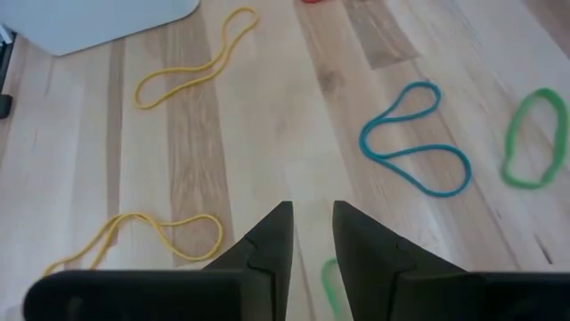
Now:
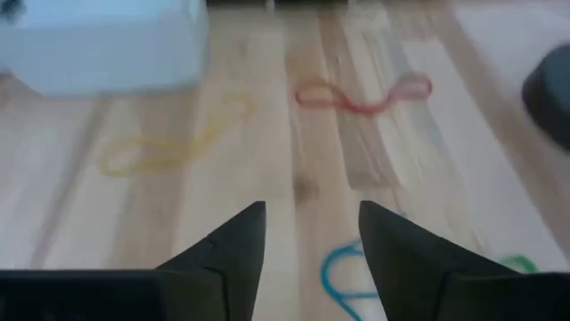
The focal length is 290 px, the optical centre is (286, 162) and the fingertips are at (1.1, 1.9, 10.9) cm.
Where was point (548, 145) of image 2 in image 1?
out of view
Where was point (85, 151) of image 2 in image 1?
[117, 92]
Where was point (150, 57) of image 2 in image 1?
out of view
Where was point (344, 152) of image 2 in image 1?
[359, 38]
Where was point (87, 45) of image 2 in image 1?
out of view
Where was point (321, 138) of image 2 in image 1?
[333, 30]
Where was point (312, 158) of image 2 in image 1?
[329, 51]
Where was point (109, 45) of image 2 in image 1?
out of view
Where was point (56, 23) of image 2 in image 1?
out of view
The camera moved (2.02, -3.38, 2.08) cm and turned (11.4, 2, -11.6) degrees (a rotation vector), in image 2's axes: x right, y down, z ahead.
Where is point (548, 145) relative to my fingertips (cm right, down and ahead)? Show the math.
In image 1: out of view, so can't triangulate
Depth ≈ 23.8 cm
Right of the camera ≈ 21.8 cm
Down from the camera ≈ -1.4 cm
Offset = (right, down, depth) - fingertips = (21.8, -1.4, 23.8) - (1.1, 1.9, 10.9) = (20.7, -3.3, 12.9) cm
Is that point where the fingertips would close? no
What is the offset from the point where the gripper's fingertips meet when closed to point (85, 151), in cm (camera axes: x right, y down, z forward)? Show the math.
In image 1: (117, 92)
Lens distortion: small
With the camera's turn undone = (117, 92) rotated by (-11.4, -2, 11.6) degrees = (122, 117)
Disparity in x = 122 - 85 = 37 px
Pixels from centre = 122 - 286 = -164 px
Depth = (focal length · move right - pixels from centre · move ahead) / disparity = (290 · 2.02 - (-164) · 2.08) / 37 = (585.8 - (-341.12)) / 37 = 926.92 / 37 = 25.1 cm
Right of the camera ≈ -17.6 cm
Down from the camera ≈ -1.0 cm
Offset = (right, down, depth) - fingertips = (-17.6, -1.0, 25.1) - (1.1, 1.9, 10.9) = (-18.7, -2.9, 14.2) cm
Is that point where the fingertips would close? no
